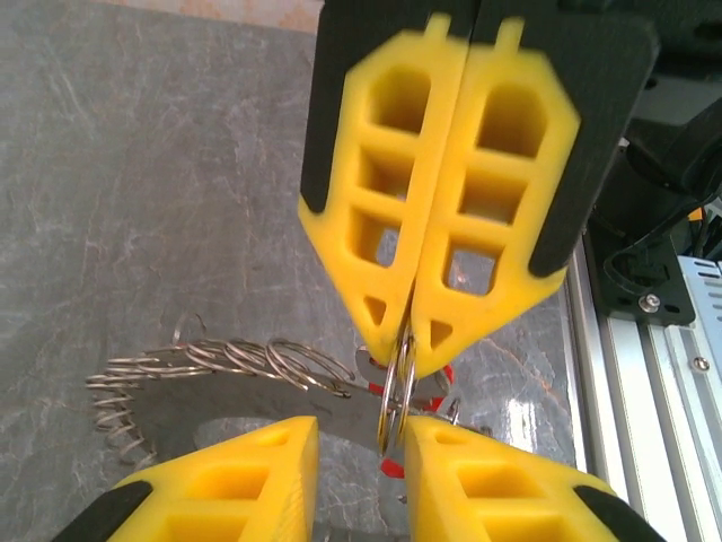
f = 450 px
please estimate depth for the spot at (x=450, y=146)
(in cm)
7.4 centimeters.
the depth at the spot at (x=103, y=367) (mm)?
283 millimeters.
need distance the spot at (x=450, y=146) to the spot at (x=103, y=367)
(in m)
0.287 meters.
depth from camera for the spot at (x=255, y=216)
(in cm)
36.5 centimeters.
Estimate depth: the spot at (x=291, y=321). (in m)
0.310 meters.
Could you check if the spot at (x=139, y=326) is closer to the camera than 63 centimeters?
Yes.
